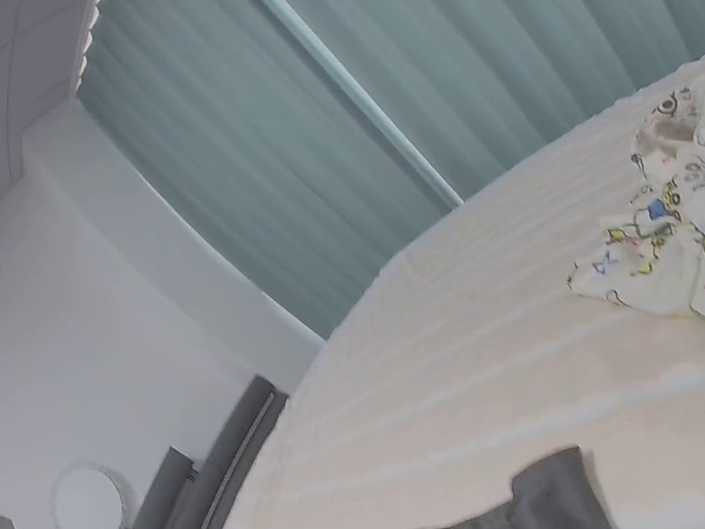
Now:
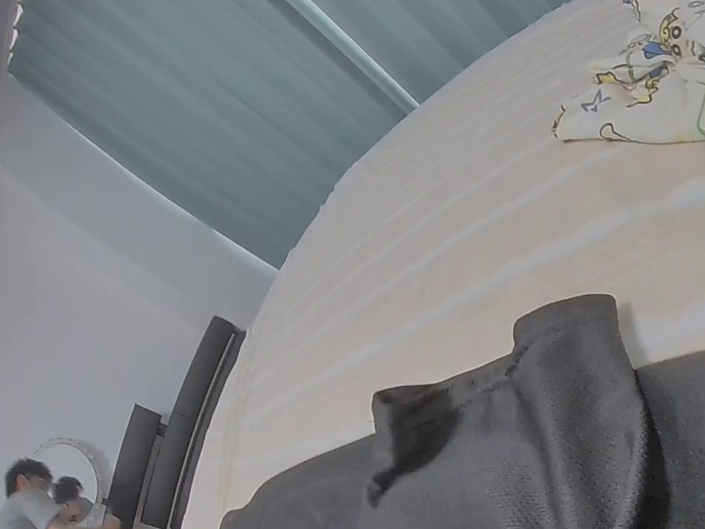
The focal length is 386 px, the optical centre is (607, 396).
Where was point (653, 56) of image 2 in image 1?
[657, 217]
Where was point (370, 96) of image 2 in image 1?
[417, 189]
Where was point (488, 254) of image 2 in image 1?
[505, 405]
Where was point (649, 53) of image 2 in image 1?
[654, 213]
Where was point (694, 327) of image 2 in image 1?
[664, 523]
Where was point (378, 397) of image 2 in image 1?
out of view
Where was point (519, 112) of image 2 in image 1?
[544, 245]
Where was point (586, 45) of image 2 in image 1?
[607, 175]
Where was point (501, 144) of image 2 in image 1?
[525, 280]
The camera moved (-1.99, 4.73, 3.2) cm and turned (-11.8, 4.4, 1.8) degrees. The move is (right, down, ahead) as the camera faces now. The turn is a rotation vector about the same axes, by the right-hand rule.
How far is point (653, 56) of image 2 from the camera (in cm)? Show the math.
Same point in image 1: (657, 217)
Lens distortion: too large to triangulate
Depth ≈ 22.1 cm
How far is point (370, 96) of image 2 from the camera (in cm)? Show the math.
Same point in image 1: (417, 189)
Lens distortion: too large to triangulate
Depth ≈ 111.3 cm
